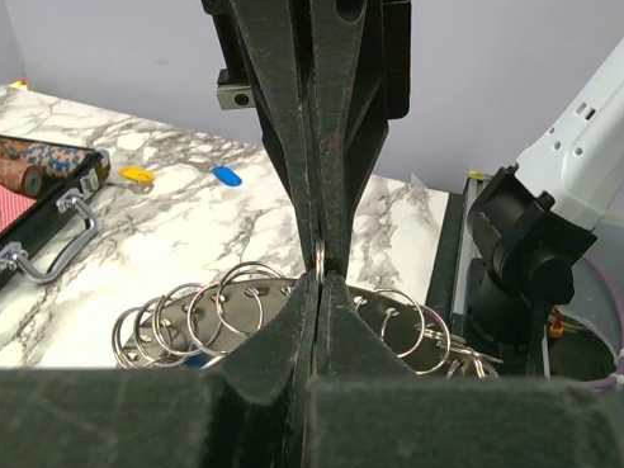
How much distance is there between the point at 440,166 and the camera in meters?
0.696

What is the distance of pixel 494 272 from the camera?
408mm

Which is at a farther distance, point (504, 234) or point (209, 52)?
point (209, 52)

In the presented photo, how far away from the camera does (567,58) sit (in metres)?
0.572

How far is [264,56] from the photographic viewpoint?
14.4 cm

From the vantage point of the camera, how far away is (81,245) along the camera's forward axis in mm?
493

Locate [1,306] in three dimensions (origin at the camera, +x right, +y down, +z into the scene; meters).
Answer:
(-0.257, 0.060, 0.427)

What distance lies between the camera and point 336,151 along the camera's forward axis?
0.478ft

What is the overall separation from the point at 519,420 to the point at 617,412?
17.38 inches

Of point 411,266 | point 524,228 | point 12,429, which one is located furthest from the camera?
point 411,266

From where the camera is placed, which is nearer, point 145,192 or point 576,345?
point 576,345

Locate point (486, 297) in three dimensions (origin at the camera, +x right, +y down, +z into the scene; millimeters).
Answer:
(151, 55, 421)

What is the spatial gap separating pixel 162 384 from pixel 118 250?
49.8 cm

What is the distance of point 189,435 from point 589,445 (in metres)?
0.026

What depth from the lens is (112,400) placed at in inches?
1.32

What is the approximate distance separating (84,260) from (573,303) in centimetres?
48.7

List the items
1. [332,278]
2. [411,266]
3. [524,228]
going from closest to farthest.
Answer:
[332,278] < [524,228] < [411,266]

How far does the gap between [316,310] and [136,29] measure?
2.440 ft

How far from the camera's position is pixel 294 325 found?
0.339 feet

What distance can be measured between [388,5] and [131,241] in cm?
41.1

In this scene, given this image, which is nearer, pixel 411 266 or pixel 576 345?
pixel 576 345

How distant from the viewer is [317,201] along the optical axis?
5.90 inches

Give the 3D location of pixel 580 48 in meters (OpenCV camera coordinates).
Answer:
(0.319, -0.220, 0.562)
